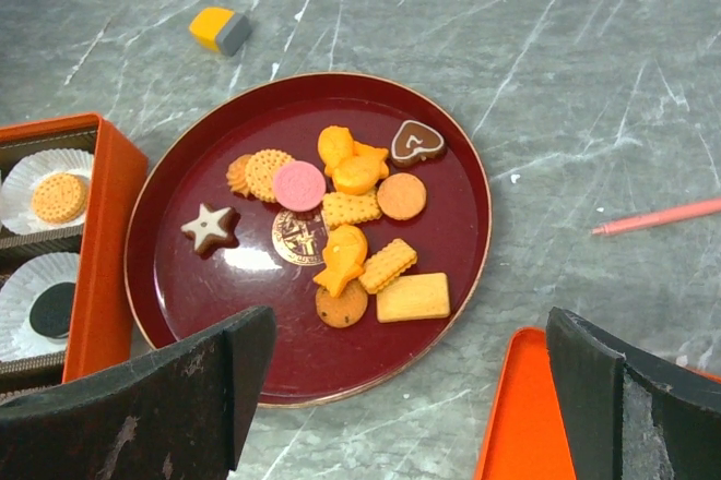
Question: Given a maximum jaw aperture of 2.4 centimeters, is the pink round @ x=298, y=182 too wide to be grasped between the jaws?
Answer: Yes

Question: What horizontal direction, left or right, takes the dark red plate @ x=189, y=289 to the pink round @ x=298, y=182 in this picture?
Answer: Right

Question: Left or right: in which direction does the yellow-and-grey block @ x=221, y=27 need to move to be horizontally centred, with the camera kept still?
Answer: Right

Question: Which way does the yellow-and-grey block @ x=221, y=27 have to go in the picture to reach the dark red plate @ x=189, y=289? Up or down?
Answer: Down

